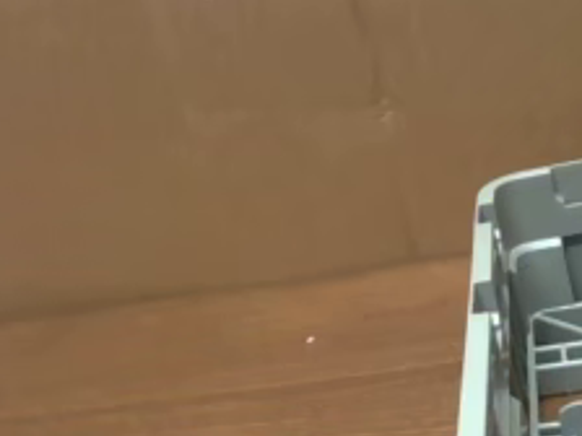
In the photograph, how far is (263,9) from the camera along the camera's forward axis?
0.60 meters

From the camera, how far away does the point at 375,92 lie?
0.60m

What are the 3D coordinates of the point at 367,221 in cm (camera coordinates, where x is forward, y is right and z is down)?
(64.0, 6.0, 0.3)

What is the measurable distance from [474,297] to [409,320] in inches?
8.74

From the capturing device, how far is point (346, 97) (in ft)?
1.99

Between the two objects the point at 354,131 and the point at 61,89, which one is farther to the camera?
the point at 61,89

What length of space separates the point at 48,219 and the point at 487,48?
38.0 centimetres

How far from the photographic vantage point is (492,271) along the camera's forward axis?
0.36 m

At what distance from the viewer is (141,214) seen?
0.69 m

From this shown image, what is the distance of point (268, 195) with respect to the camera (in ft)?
2.15

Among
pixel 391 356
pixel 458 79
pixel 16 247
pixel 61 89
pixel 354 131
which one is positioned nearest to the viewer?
pixel 391 356

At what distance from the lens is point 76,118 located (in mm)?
676

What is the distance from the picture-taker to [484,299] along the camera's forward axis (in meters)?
0.34

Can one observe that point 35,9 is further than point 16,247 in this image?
No

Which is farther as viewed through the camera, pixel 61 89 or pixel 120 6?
pixel 61 89

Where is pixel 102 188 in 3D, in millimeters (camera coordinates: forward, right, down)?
(695, -142, -21)

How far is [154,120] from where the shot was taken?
0.66m

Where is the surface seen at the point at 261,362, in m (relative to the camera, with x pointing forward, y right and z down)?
(0.560, -0.018, 0.095)

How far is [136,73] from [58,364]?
8.68 inches

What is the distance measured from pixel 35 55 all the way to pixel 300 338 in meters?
0.29

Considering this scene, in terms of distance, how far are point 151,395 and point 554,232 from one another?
28.0cm

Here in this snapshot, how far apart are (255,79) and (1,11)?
19.0 centimetres

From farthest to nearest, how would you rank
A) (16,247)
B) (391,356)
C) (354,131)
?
(16,247)
(354,131)
(391,356)
